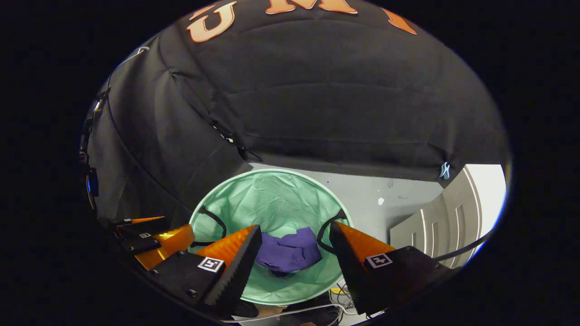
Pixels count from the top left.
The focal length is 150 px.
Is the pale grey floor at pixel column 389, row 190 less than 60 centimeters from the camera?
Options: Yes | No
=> No
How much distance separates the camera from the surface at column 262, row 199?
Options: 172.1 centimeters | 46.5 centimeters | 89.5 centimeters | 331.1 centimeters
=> 46.5 centimeters
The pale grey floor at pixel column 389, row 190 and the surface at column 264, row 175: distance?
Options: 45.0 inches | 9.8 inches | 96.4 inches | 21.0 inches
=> 45.0 inches
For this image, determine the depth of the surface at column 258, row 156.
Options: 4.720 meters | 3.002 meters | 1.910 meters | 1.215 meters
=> 1.215 meters
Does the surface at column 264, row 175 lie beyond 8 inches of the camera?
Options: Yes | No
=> Yes
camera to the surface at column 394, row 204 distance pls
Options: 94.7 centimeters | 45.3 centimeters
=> 94.7 centimeters
